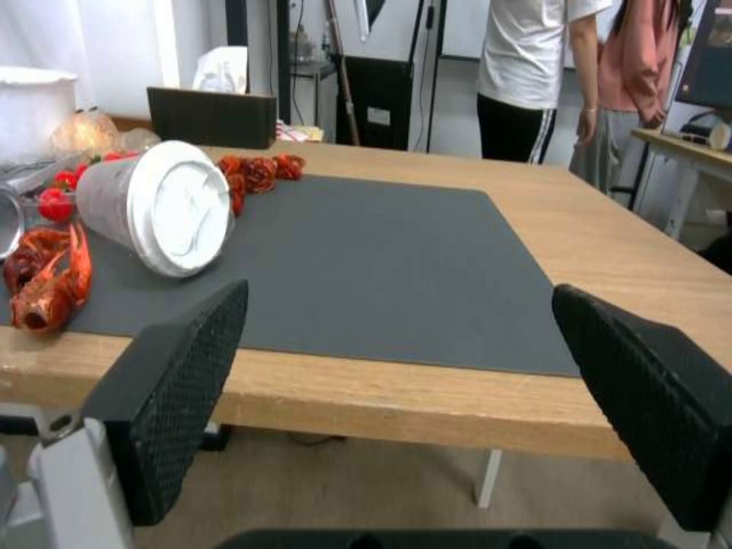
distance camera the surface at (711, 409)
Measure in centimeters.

7.0 cm

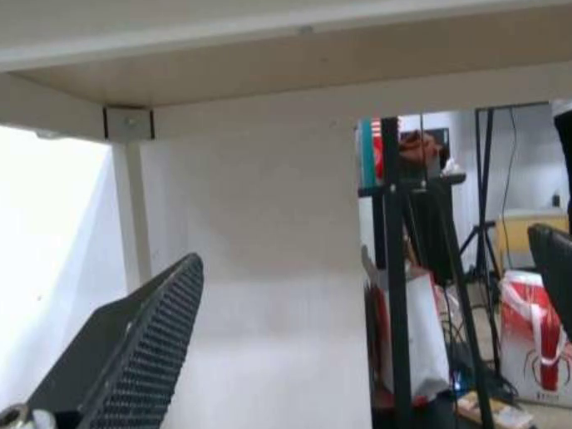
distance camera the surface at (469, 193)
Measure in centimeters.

268.0 cm

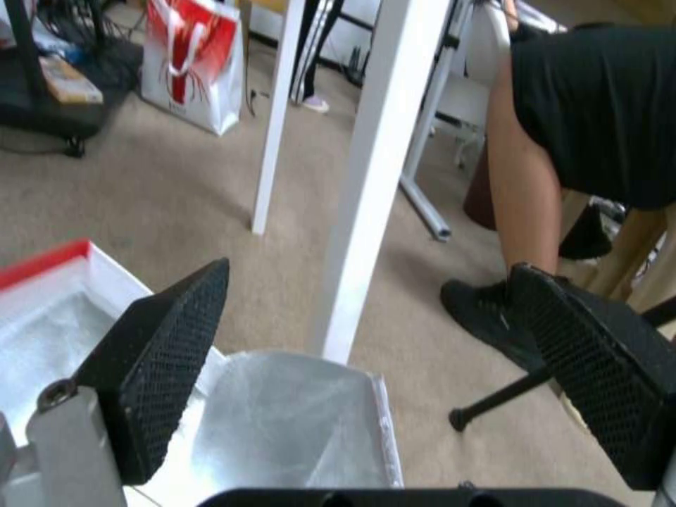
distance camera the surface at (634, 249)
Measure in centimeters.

96.4 cm

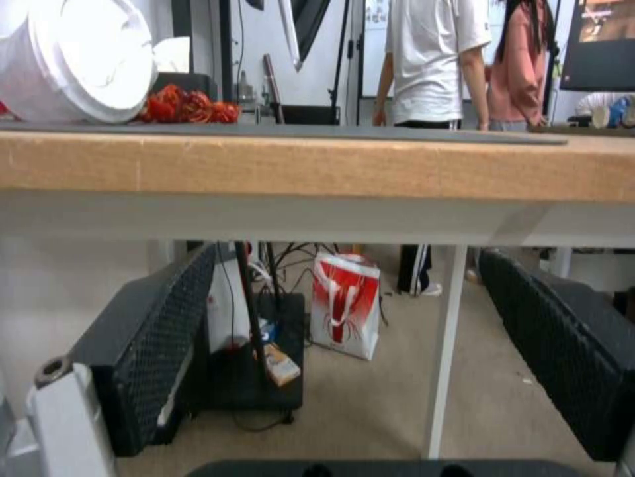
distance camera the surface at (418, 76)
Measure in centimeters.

159.3 cm

